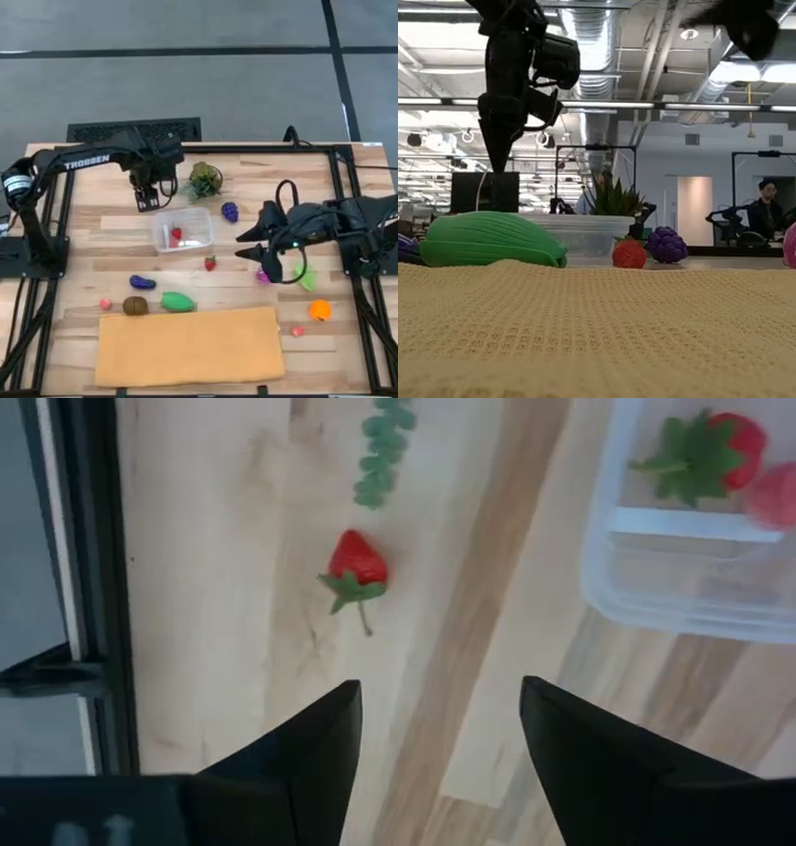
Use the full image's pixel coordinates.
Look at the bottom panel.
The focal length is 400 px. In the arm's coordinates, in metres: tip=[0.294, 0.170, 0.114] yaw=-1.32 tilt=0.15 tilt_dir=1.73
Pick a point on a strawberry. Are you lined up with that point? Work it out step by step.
Strawberry: at (714, 443)
Where the gripper would land: (453, 588)
Offset right in the image: about 0.102 m
Offset up in the image: about 0.071 m
Image right, in the arm's axes = (cos(yaw), sin(yaw)) = (cos(-1.32), sin(-1.32)) = (0.248, -0.969)
Image up, in the arm's axes = (-sin(yaw), cos(yaw)) = (0.969, 0.248)
Move = offset right * image right + offset up * image up = 0.102 * (0.248, -0.969) + 0.071 * (0.969, 0.248) = (0.094, -0.081) m
New position = tip + move = (0.294, 0.170) + (0.094, -0.081) = (0.388, 0.089) m
Length of the move = sqrt(0.094^2 + (-0.081)^2) = 0.124 m
Lined up (within 0.02 m)? 0.124 >= 0.02, so no
